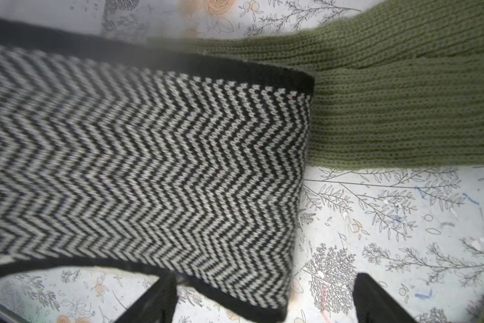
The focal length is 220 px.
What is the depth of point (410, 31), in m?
0.194
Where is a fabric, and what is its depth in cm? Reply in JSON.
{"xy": [461, 53], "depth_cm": 18.0}
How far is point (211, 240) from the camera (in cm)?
21.1
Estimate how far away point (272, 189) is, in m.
0.198
